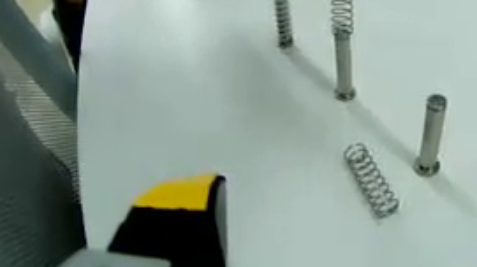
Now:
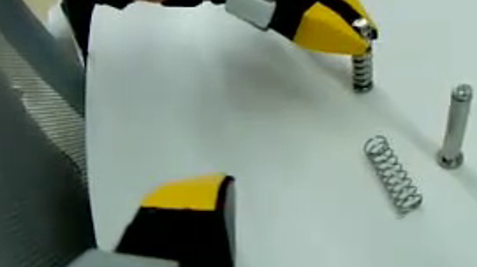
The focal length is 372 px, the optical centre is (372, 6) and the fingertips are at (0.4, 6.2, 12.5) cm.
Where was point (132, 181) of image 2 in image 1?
[124, 185]
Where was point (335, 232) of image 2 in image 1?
[316, 235]
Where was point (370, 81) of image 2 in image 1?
[352, 90]
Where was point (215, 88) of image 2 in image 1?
[203, 91]
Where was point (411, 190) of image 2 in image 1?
[389, 195]
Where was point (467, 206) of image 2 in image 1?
[444, 212]
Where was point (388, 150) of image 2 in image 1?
[367, 157]
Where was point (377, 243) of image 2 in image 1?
[356, 247]
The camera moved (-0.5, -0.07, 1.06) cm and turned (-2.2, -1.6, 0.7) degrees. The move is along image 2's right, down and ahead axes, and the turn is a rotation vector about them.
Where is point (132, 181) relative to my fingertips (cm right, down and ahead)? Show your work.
Same point in image 1: (124, 185)
Lens distortion: too large to triangulate
Estimated depth ≈ 18.5 cm
Right of the camera ≈ -15.6 cm
Down from the camera ≈ 11.5 cm
From the fingertips = (right, down, depth) - fingertips = (-15.6, 11.5, 18.5) - (0.4, 6.2, 12.5) = (-16.0, 5.3, 6.0) cm
Would closing now pinch that exact spot? no
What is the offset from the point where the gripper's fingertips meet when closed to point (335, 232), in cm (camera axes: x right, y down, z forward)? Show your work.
Same point in image 1: (316, 235)
Lens distortion: too large to triangulate
Estimated depth ≈ 16.9 cm
Right of the camera ≈ -1.9 cm
Down from the camera ≈ 12.0 cm
From the fingertips = (right, down, depth) - fingertips = (-1.9, 12.0, 16.9) - (0.4, 6.2, 12.5) = (-2.3, 5.8, 4.4) cm
Would closing now pinch that exact spot? no
